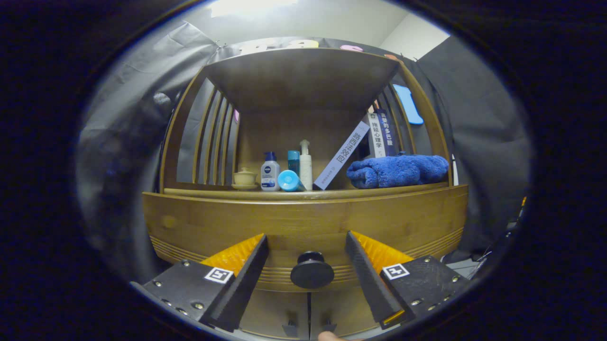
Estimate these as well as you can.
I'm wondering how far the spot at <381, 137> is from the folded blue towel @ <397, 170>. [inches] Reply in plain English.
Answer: The folded blue towel @ <397, 170> and the spot at <381, 137> sit about 9.3 in from each other.
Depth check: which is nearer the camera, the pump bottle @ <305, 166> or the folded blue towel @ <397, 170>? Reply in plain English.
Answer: In this photo, of the pump bottle @ <305, 166> and the folded blue towel @ <397, 170>, the one closer to the camera is the folded blue towel.
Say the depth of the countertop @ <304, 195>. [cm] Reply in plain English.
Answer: The z-distance from the camera to the countertop @ <304, 195> is 19.7 cm.
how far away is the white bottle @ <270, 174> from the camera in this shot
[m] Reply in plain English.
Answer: In camera coordinates, the white bottle @ <270, 174> has a depth of 0.466 m.
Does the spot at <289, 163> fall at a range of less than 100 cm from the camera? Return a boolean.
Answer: True
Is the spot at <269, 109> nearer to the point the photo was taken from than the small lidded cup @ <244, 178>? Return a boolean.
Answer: False
